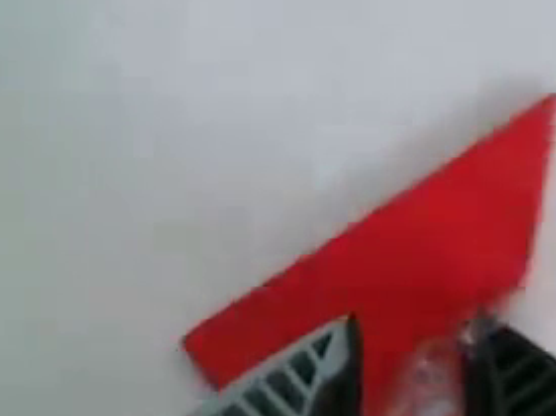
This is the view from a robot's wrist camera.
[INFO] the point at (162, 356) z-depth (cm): 14.9
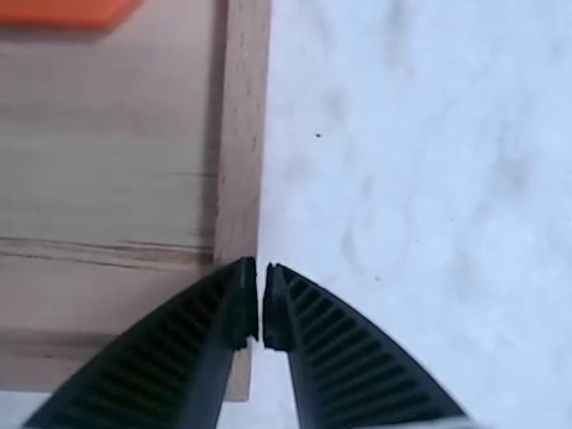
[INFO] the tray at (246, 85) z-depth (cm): 12.5
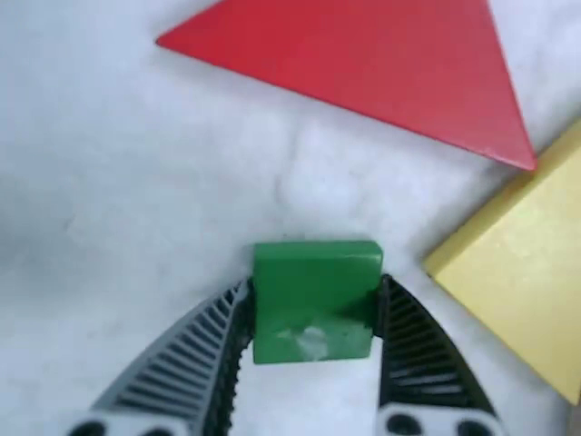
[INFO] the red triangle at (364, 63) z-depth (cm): 9.0
